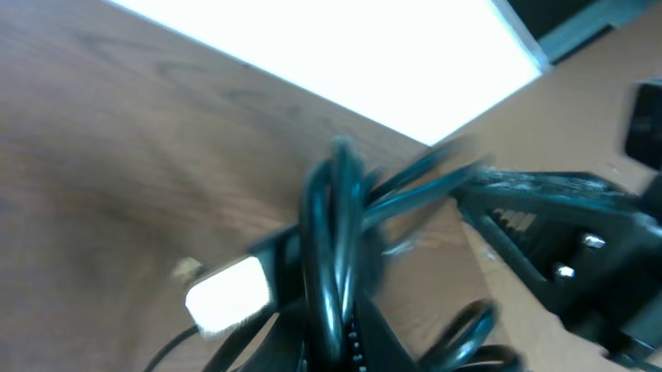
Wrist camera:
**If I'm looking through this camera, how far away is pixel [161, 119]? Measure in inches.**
Its depth is about 17.8 in.

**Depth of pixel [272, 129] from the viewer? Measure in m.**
It's roughly 0.595 m from the lens.

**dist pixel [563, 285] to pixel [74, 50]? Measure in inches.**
approx 21.6 in

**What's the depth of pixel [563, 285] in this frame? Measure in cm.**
Estimated at 17.4 cm.

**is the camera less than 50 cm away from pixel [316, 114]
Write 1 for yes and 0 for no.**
0

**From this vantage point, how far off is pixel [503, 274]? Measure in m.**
The depth is 0.849 m.

